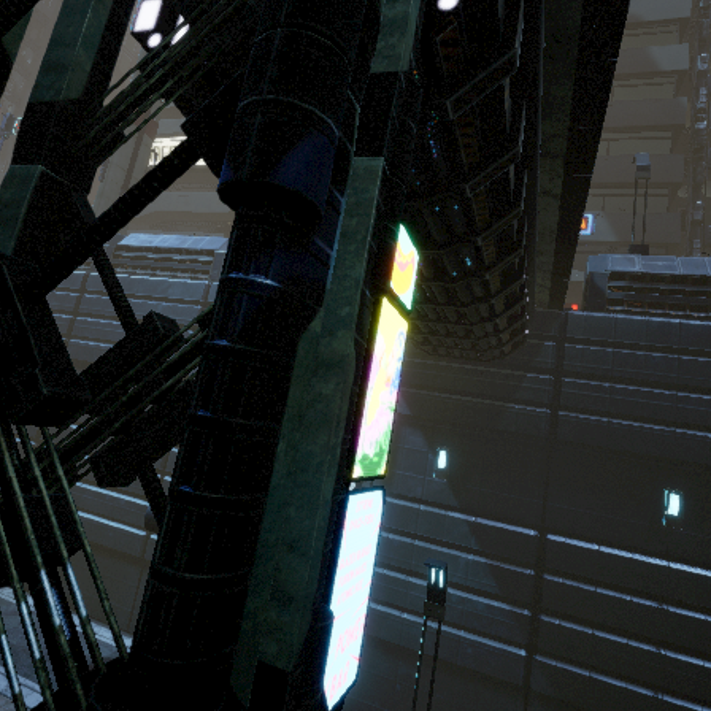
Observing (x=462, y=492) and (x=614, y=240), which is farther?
(x=614, y=240)

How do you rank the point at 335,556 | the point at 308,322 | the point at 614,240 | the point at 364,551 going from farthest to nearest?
1. the point at 614,240
2. the point at 364,551
3. the point at 335,556
4. the point at 308,322

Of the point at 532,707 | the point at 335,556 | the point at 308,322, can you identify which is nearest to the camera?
the point at 308,322

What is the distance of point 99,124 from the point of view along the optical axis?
3.70 m

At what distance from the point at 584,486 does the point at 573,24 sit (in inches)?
453

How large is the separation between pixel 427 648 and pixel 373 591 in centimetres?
191

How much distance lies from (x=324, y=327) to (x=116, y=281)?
1.80 metres

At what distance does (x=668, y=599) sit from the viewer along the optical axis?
1249 cm

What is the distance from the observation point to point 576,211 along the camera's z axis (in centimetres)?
902

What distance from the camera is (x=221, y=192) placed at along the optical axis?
190cm

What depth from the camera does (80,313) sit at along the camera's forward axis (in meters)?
20.1

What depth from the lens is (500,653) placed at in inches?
525

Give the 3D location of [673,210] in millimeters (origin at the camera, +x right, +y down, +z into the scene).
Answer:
(16158, -7466, 25704)

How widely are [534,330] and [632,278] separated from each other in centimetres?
319

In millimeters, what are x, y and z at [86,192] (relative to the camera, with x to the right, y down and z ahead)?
(-2162, -1313, 3947)

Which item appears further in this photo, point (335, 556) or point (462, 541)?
point (462, 541)

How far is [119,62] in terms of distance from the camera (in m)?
55.1

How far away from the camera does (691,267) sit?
560 inches

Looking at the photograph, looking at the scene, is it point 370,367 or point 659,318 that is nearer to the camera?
point 370,367

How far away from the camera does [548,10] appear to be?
4.99 m

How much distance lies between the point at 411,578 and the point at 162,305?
12657 millimetres

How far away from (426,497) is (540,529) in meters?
3.08

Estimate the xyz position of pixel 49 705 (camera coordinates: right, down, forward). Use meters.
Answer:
(-0.98, 1.11, 1.69)
